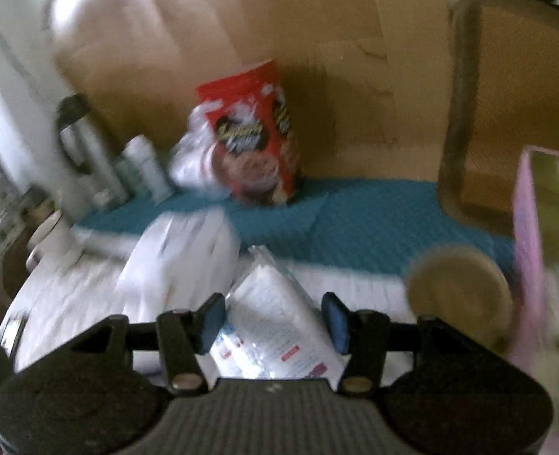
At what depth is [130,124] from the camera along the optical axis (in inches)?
19.89

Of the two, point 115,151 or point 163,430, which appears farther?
point 115,151

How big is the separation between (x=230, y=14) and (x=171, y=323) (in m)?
0.401

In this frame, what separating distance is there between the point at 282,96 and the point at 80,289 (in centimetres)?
40.9

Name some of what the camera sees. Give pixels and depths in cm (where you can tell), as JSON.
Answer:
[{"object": "red cereal box", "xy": [256, 137], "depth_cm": 32.9}, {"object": "teal mat", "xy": [356, 222], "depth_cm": 31.6}, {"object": "pink box", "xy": [530, 253]}, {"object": "large white pack", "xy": [179, 261], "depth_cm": 24.4}]

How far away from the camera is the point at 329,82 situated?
347 millimetres

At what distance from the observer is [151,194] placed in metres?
0.486

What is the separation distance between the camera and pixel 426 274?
18.1 centimetres

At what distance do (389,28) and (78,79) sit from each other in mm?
603

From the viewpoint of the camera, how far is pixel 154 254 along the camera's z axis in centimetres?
24.8

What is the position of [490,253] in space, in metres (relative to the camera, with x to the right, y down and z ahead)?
(0.208, 0.026, 0.222)

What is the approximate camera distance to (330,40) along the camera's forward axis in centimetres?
30.3

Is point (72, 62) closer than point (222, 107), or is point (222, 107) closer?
point (222, 107)

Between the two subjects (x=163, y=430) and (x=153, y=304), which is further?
(x=153, y=304)

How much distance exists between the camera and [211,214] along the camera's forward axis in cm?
28.2

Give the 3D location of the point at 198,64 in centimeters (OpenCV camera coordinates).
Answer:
(-12.8, -25.9, 38.5)

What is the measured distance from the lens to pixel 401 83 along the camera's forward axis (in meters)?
0.310

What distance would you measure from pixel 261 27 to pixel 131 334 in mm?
390
